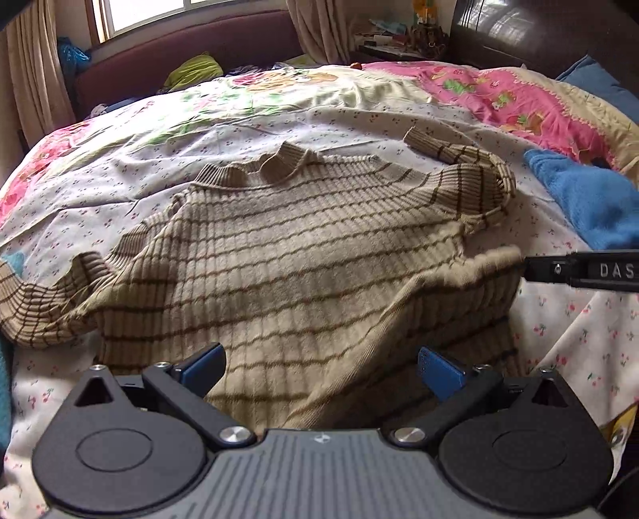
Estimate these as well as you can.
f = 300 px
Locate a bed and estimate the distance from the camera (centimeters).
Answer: [248, 120], 50 cm
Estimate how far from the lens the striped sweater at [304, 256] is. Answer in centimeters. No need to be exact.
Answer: Approximately 27 cm.
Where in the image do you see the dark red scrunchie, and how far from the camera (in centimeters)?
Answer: Not found.
